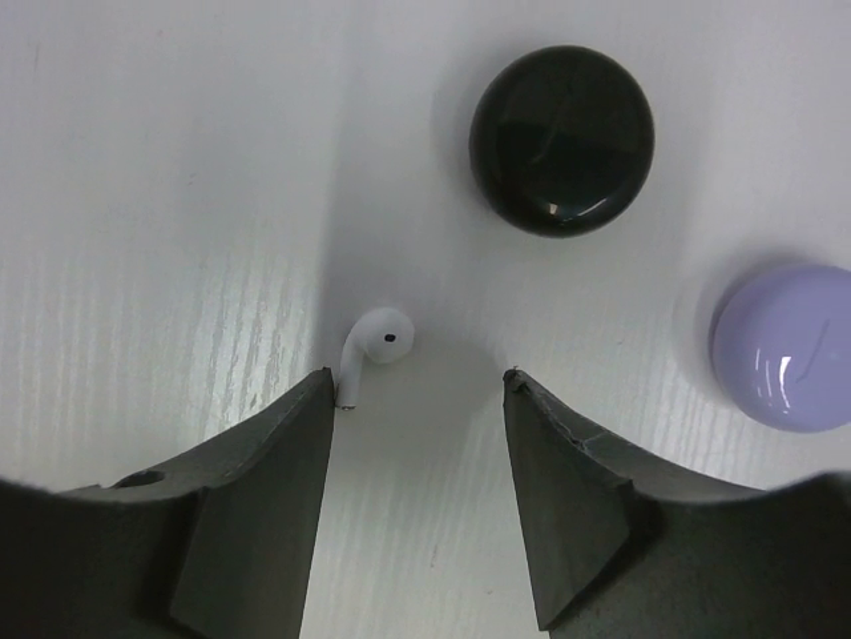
Are both of these false from the camera's view: 'the lilac disc at [781, 340] is right of the gripper' and 'the gripper is left of the lilac disc at [781, 340]'?
no
Using the usual image convention with the origin at the top-left corner, which has a smaller row index: the white earbud at [382, 333] or the black disc at [563, 123]?
the black disc
If this image were projected onto a thin translucent screen, which side of the white earbud at [382, 333] would the lilac disc at [781, 340] seem to be on, right or left, to someone standing behind the screen?
left
If you cropped inward from the left edge of this photo, which would be cut off first, the white earbud at [382, 333] or the black disc at [563, 123]?
the white earbud
